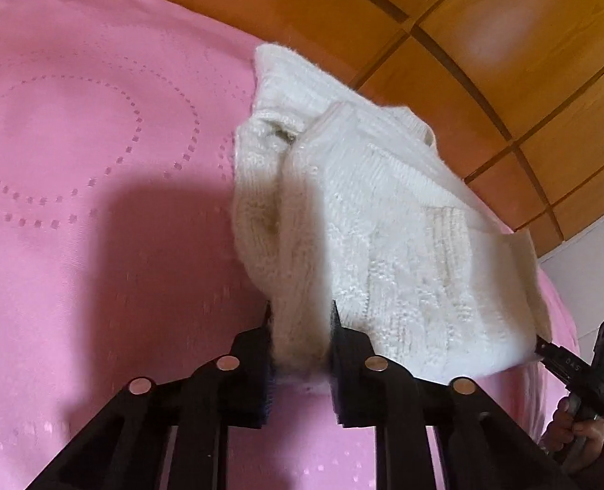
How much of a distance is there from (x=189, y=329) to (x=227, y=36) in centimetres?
31.3

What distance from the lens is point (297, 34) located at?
0.343 metres

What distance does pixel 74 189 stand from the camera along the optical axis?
0.291 ft

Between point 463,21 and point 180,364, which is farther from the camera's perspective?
point 463,21

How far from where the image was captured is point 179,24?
0.698 feet

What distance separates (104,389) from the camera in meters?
0.066

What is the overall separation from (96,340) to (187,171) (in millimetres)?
87

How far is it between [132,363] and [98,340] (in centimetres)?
1.4

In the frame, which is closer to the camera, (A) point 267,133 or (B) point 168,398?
(B) point 168,398

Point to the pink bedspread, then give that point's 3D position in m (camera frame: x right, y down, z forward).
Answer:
(69,207), at (-0.090, -0.014, 0.084)

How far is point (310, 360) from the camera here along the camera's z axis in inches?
3.78

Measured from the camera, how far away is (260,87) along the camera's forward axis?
0.207 metres

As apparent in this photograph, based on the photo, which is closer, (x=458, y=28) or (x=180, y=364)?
(x=180, y=364)

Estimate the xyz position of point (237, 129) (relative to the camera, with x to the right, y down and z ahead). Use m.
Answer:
(-0.041, -0.072, 0.167)

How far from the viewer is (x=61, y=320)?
67mm

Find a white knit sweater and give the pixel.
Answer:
(396, 217)

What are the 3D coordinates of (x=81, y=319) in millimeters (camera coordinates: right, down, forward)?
(-72, 25, 72)

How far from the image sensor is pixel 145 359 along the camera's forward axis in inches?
3.17

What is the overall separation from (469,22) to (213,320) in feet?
1.751
